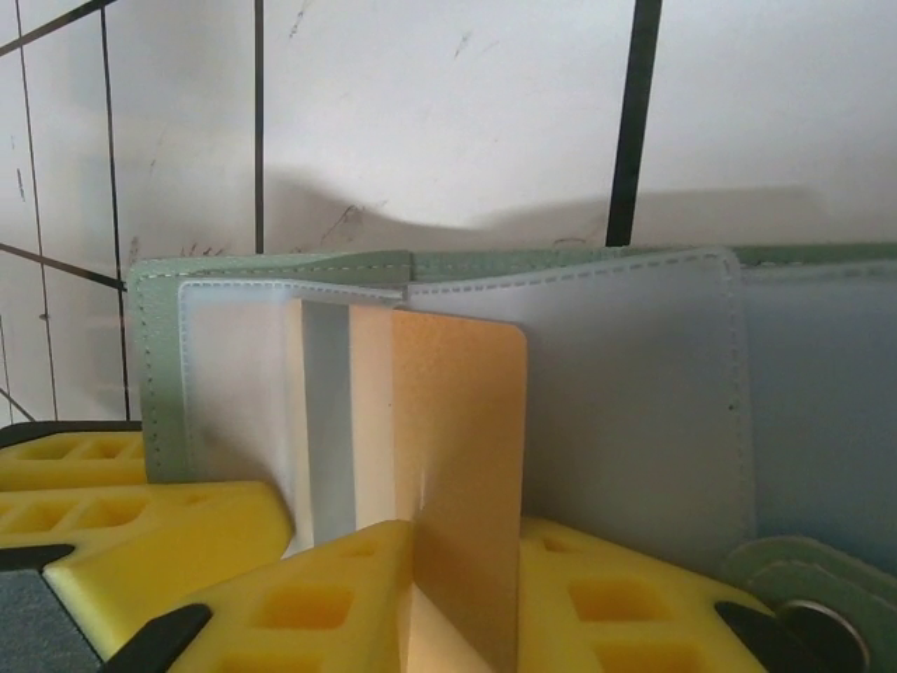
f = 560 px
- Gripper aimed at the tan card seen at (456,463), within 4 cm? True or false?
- true
